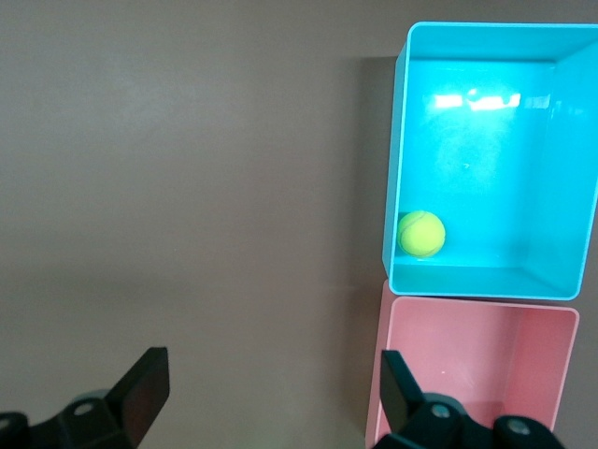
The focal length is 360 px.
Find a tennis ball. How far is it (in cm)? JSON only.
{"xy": [421, 233], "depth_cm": 48.3}
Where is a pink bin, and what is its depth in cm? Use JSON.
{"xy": [486, 365], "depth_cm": 58.1}
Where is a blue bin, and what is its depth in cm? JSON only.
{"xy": [486, 281], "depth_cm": 49.4}
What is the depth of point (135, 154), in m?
0.533
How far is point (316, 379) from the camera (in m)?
0.596
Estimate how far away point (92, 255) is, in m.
0.566
